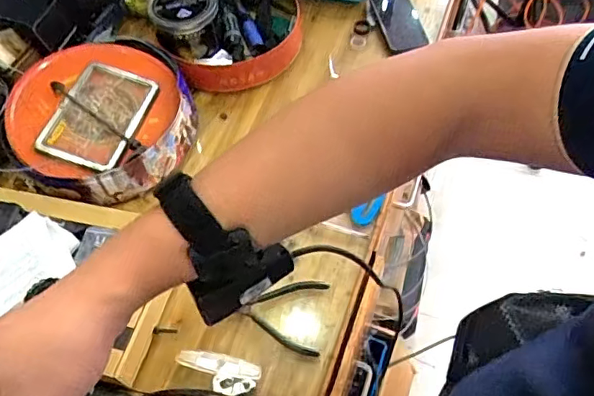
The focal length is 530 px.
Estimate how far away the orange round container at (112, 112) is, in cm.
87.1
